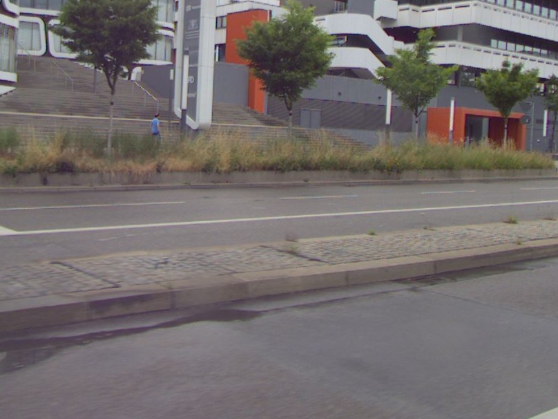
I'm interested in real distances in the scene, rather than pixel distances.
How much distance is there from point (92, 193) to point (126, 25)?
5.68m

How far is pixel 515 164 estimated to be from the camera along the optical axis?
115ft

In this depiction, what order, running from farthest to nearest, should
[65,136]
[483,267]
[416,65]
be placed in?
[416,65]
[65,136]
[483,267]

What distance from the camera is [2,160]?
16800 millimetres

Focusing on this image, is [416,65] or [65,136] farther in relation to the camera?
[416,65]

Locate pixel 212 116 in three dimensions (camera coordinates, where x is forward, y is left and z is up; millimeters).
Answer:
(42100, 4155, 5533)

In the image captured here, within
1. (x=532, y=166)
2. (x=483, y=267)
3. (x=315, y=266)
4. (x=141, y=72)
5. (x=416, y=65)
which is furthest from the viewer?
(x=141, y=72)

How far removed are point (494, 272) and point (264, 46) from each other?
17871mm

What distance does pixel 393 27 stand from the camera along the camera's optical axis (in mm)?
73038

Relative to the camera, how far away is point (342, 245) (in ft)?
29.0

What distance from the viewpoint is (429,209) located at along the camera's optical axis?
51.4 ft

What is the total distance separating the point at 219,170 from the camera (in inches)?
852

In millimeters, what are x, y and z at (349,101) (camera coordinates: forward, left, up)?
(59404, -5761, 8812)

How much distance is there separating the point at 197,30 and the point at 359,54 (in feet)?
101

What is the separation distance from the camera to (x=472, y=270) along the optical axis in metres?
9.08

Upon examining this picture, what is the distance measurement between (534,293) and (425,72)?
24536 mm

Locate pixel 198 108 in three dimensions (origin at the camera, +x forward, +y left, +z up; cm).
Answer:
(3539, 423, 506)

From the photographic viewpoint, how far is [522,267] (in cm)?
950

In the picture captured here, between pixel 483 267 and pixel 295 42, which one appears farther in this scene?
pixel 295 42

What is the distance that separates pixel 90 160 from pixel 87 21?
13.2 ft

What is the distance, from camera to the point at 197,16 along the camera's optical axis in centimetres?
3491

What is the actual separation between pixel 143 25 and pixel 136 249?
13.6 metres

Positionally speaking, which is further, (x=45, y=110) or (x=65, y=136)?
(x=45, y=110)
